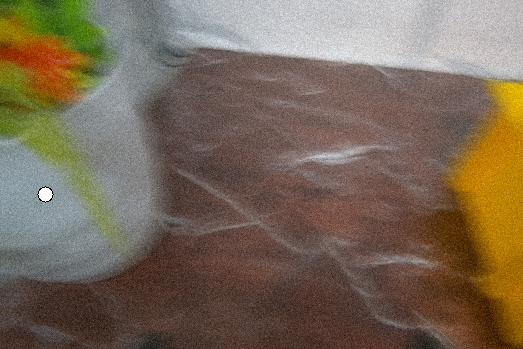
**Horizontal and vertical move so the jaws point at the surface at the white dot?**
Left by 9.9 cm / up by 4.3 cm

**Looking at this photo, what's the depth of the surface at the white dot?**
10.5 cm

